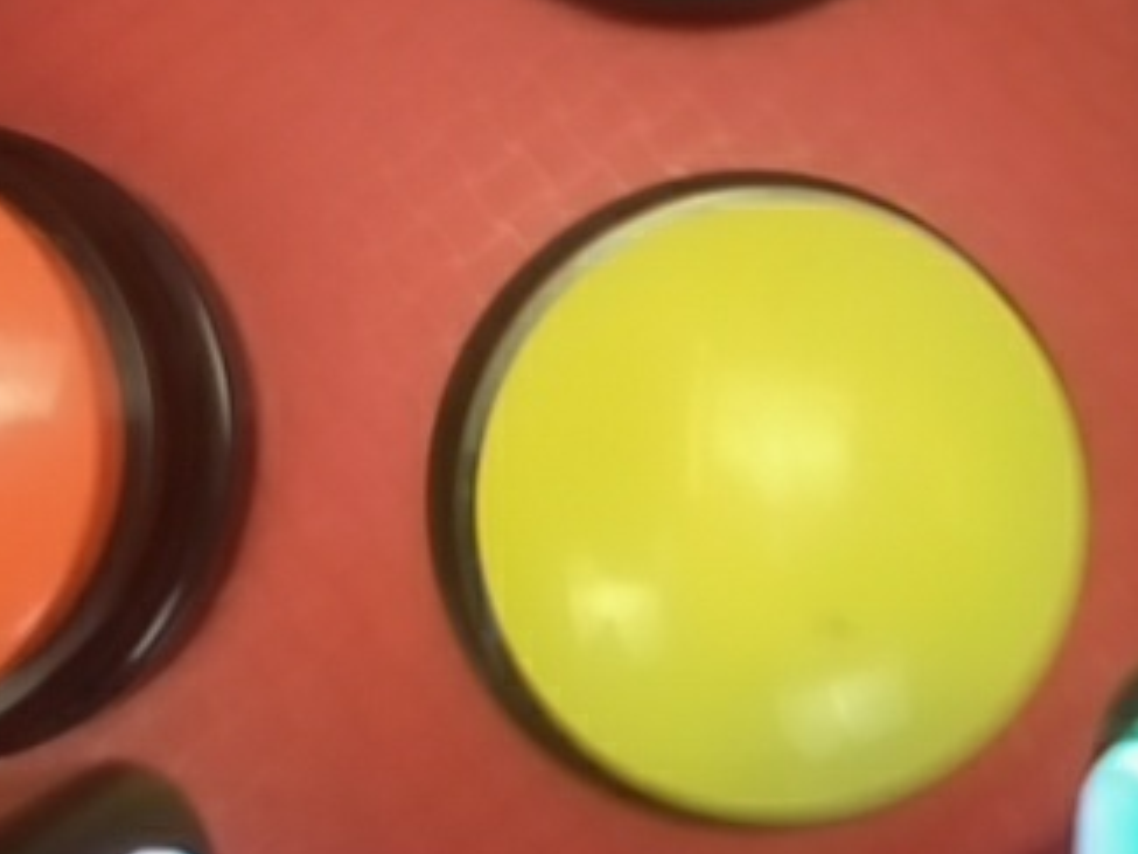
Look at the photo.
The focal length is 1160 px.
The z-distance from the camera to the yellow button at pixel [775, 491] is 13 cm.
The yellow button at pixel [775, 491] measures 8 cm across.
